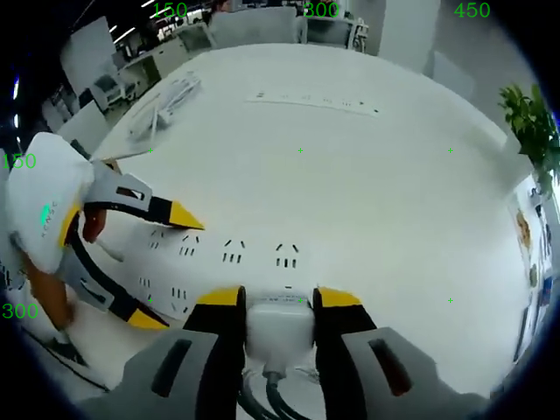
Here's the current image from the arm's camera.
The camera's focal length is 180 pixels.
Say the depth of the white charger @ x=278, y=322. About 76 millimetres.
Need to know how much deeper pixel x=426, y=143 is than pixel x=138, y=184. About 126 millimetres.
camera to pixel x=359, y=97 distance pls About 310 millimetres.
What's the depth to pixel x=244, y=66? About 427 millimetres.
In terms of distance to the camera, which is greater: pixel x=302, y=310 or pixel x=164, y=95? Pixel x=164, y=95.
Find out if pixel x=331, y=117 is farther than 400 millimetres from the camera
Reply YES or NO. NO.
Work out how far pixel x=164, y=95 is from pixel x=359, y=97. About 419 millimetres.
